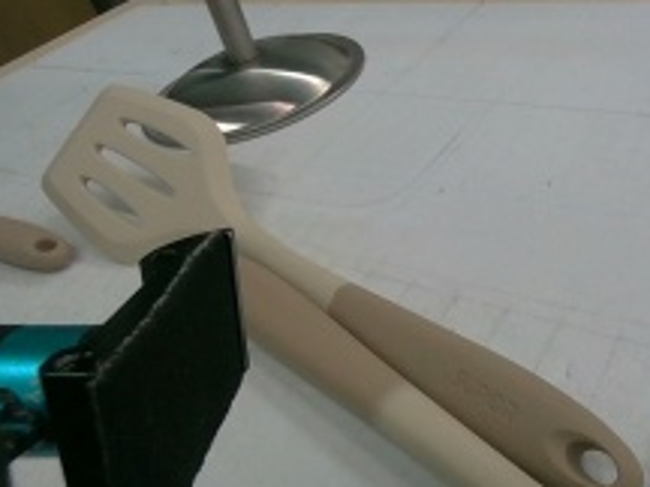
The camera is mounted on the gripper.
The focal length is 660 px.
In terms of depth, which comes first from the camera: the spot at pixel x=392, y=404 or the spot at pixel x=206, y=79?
spot at pixel x=392, y=404
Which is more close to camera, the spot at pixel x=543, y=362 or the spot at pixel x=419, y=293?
spot at pixel x=543, y=362
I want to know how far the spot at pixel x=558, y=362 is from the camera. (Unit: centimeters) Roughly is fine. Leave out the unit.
19
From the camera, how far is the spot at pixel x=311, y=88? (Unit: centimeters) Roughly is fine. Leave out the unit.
39
